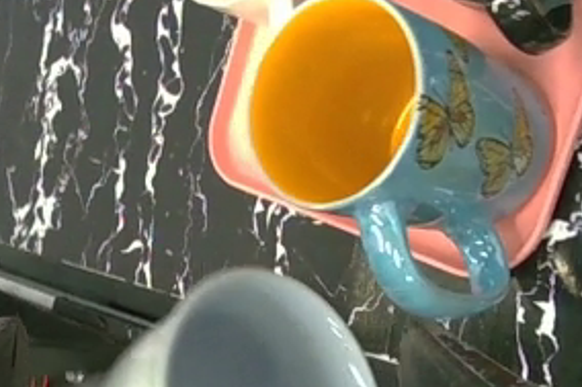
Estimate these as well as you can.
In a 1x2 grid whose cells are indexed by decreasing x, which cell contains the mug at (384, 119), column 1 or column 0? column 0
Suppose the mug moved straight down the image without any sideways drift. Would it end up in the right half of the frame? yes
